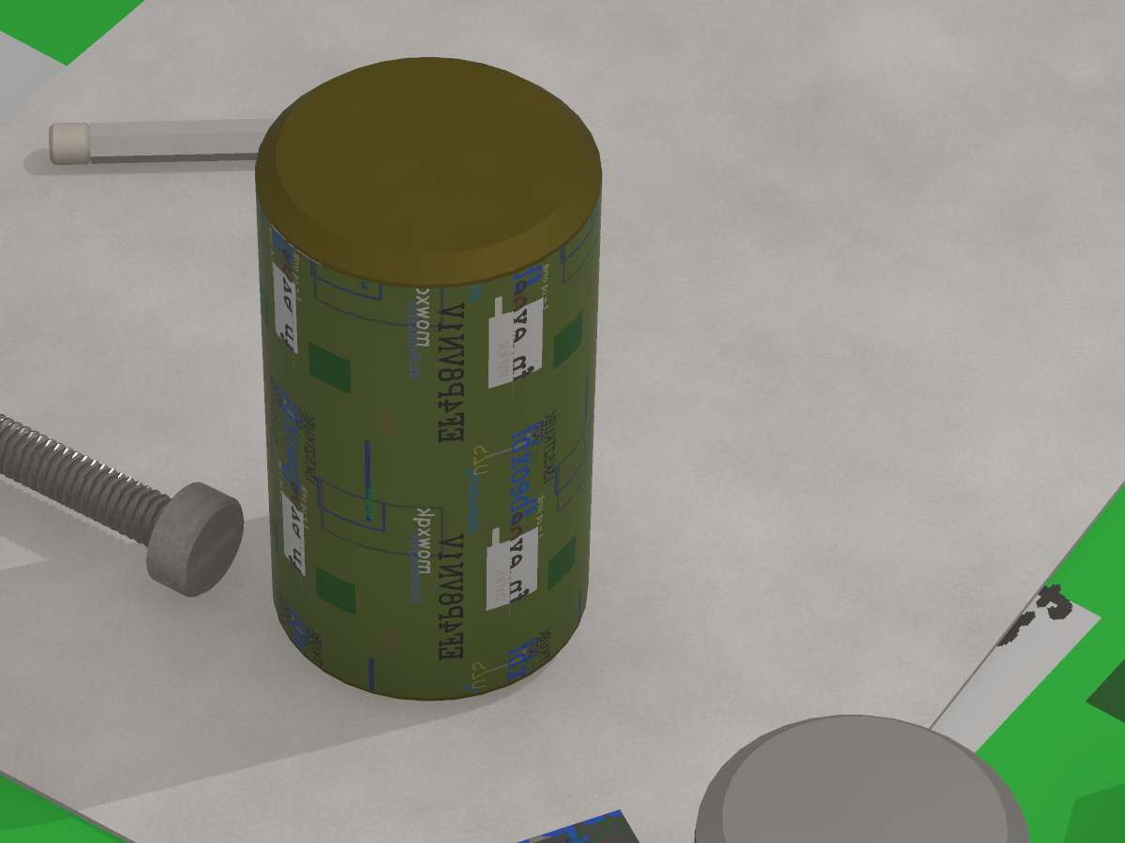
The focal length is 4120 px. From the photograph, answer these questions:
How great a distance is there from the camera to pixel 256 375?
914 millimetres

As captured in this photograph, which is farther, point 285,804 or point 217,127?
point 217,127

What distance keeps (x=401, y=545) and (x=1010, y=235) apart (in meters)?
0.209

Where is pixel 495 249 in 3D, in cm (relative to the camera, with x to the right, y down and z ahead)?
(-1.2, -3.2, 76.3)

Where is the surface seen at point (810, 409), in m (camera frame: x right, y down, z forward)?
(0.055, -0.003, 0.909)

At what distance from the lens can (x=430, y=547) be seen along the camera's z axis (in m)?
0.808

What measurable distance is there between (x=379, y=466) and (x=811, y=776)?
0.165m

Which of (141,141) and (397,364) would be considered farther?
(141,141)

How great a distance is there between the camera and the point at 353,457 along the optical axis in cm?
79.5

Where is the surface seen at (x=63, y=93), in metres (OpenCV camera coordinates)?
(-0.119, -0.078, 0.984)

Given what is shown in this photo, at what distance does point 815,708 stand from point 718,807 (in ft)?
0.641

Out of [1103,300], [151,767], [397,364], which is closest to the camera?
[397,364]

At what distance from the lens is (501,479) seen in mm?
800

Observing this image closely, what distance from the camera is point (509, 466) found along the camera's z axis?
79.9 cm

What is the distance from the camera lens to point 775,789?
0.654 metres

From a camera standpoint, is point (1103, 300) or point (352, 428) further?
point (1103, 300)

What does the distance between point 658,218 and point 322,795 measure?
0.627 ft

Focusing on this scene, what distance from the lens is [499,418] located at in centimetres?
78.8

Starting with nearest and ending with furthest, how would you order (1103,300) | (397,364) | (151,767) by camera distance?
1. (397,364)
2. (151,767)
3. (1103,300)

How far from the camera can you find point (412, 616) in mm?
822

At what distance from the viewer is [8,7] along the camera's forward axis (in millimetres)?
1009

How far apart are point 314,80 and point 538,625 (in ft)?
0.668

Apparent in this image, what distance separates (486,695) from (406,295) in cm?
11.6
